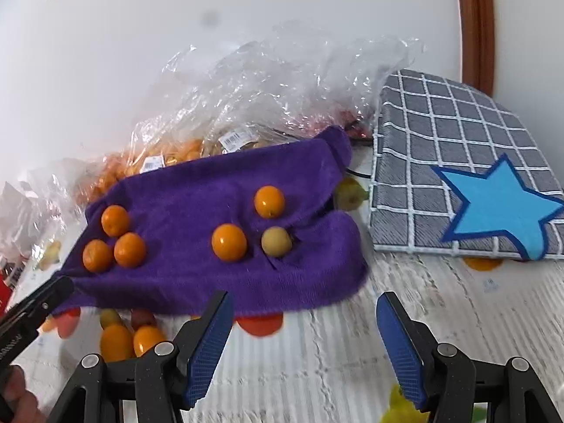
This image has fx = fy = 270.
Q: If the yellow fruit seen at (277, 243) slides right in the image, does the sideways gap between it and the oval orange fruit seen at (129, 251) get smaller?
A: No.
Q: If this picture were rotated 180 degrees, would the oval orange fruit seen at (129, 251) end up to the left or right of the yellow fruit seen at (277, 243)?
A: Right.
